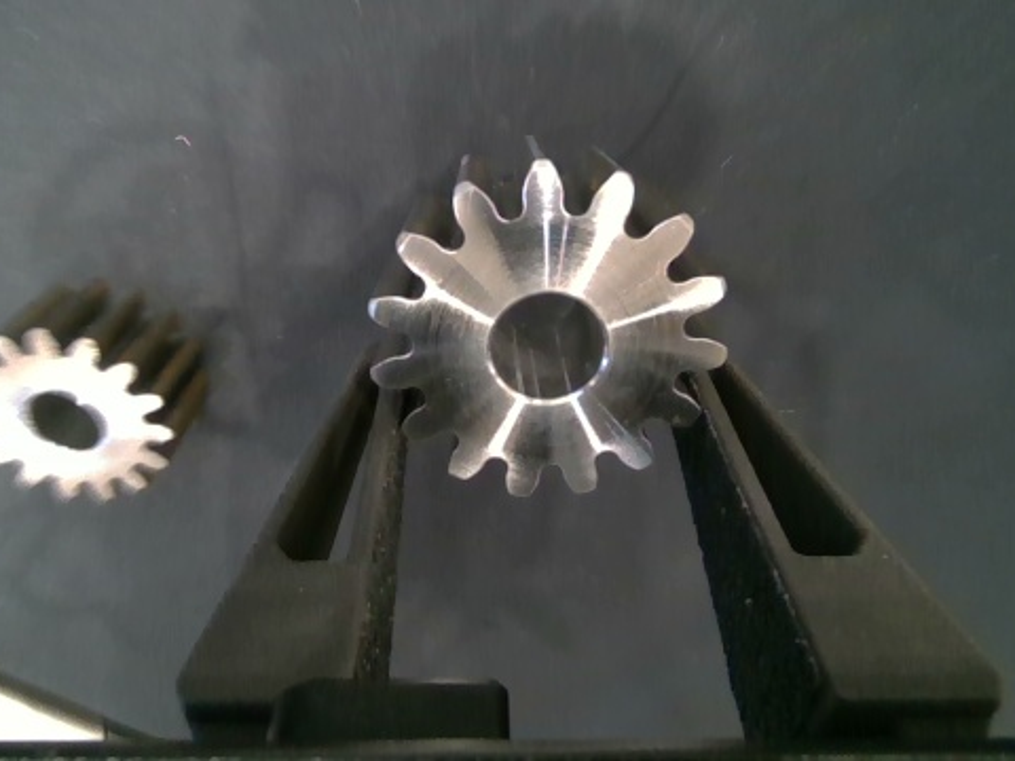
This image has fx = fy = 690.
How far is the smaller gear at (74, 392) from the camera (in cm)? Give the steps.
Actual size ≈ 4.6 cm
Edges: (22, 482), (131, 296)
Size in the image = sqrt((131 - 22)^2 + (482 - 296)^2) = 216 px
Depth = focal length * actual size / size in the image = 690 * 4.6 / 216 = 14.7 cm
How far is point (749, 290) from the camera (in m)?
0.152
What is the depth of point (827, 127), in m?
0.134
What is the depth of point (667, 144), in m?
0.135
